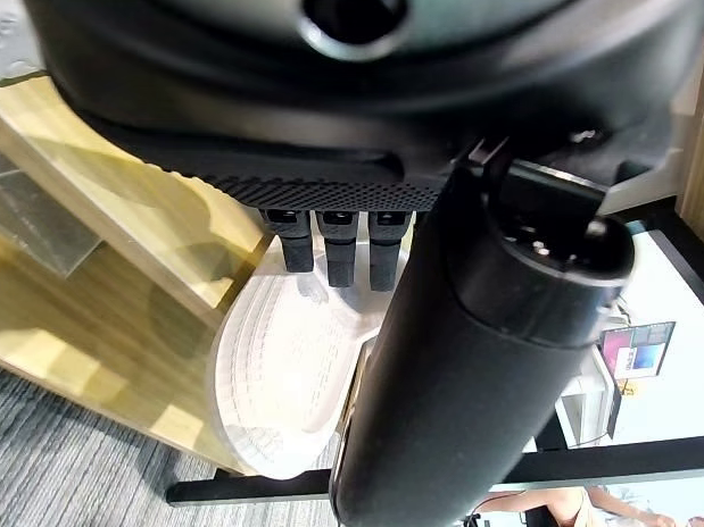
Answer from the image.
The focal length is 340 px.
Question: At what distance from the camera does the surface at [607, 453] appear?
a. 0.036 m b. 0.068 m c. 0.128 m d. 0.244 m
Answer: d. 0.244 m

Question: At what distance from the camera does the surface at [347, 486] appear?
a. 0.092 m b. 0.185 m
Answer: a. 0.092 m

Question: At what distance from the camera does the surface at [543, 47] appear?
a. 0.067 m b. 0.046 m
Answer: b. 0.046 m

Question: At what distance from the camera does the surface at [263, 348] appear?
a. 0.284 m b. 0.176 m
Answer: b. 0.176 m

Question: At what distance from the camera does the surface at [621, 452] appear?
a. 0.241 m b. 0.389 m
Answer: a. 0.241 m

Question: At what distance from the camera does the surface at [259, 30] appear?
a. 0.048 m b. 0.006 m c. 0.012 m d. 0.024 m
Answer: a. 0.048 m

